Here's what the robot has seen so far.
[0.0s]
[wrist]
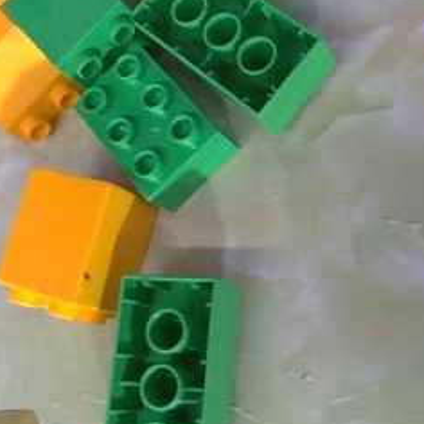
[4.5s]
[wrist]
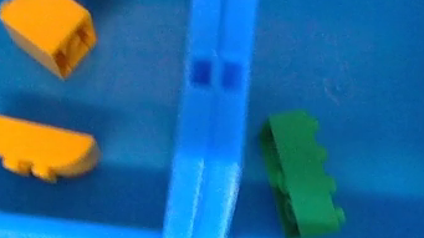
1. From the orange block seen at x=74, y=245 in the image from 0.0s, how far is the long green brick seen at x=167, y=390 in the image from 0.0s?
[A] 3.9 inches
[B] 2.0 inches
B
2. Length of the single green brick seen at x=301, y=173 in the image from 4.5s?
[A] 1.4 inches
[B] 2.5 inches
B
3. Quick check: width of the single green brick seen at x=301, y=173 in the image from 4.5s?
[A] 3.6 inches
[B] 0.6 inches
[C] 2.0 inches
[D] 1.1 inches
D
